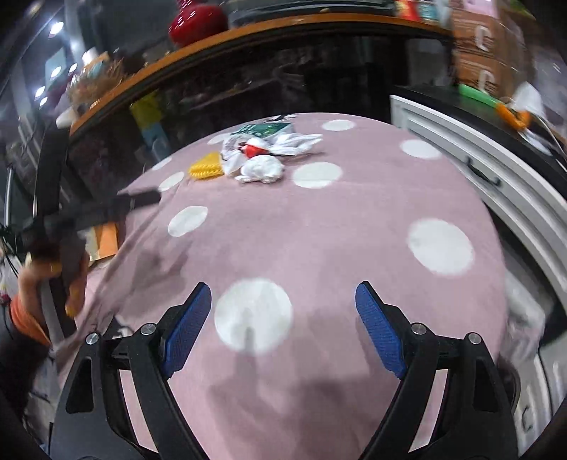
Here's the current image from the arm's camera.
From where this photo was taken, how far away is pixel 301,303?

168 millimetres.

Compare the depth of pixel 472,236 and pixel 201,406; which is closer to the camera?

Pixel 201,406.

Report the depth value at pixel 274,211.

257 millimetres.

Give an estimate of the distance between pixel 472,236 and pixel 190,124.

1607 millimetres.

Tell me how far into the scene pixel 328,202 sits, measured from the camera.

246 millimetres.

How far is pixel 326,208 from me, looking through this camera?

240 millimetres.

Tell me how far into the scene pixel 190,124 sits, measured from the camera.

1302 millimetres.

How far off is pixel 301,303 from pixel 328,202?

124 millimetres.

